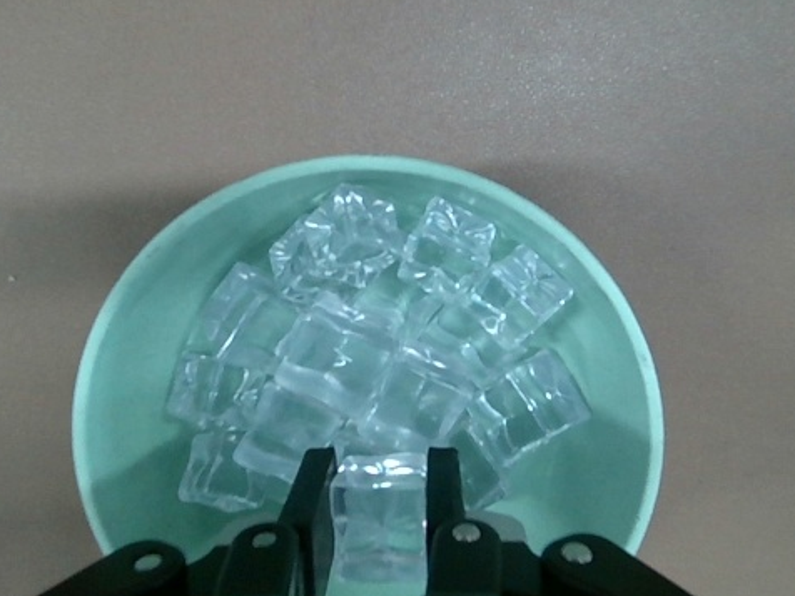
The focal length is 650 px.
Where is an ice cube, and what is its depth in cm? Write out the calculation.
Location: (212, 481)
Edges: (218, 507), (235, 432)
Span in the image = √((235 - 218)² + (507 - 432)²) = 77 px
Physical span ≈ 2.1 cm
Distance = focal length · physical span / span in the image = 650 · 2.1 / 77 = 17.7 cm
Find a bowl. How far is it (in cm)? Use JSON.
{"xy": [592, 481], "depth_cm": 16.2}
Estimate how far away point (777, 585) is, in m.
0.211
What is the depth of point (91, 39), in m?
0.185
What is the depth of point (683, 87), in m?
0.187
